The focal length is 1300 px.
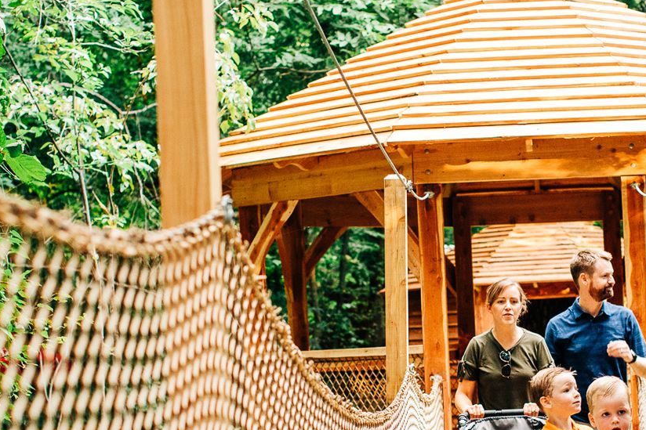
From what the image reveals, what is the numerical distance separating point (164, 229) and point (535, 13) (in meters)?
11.0

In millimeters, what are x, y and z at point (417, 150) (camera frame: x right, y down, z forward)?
(833, -564, 11462)

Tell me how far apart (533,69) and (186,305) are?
32.4ft

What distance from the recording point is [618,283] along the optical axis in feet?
48.3

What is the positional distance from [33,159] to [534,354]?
3.13m

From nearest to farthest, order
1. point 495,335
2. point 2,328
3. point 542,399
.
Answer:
point 2,328 → point 542,399 → point 495,335

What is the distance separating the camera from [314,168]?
1227 cm

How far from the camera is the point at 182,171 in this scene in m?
3.33

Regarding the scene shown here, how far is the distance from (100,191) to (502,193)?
6.27 meters

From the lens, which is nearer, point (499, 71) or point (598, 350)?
point (598, 350)

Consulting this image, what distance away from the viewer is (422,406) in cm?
783

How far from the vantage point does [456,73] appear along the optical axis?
12397mm

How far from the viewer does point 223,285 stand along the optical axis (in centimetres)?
313

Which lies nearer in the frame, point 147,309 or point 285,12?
point 147,309

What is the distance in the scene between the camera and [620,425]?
5.31m

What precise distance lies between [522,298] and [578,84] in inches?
202

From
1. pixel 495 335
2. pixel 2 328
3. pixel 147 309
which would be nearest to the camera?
pixel 2 328

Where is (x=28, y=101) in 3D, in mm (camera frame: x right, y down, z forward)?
(-2735, -1049, 12575)

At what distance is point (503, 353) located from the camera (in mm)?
7321

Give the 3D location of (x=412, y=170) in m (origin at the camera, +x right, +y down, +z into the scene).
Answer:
(0.79, -0.39, 11.47)

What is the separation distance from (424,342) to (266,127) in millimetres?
3207

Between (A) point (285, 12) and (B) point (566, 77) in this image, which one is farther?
(A) point (285, 12)

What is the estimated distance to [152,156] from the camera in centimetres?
1415
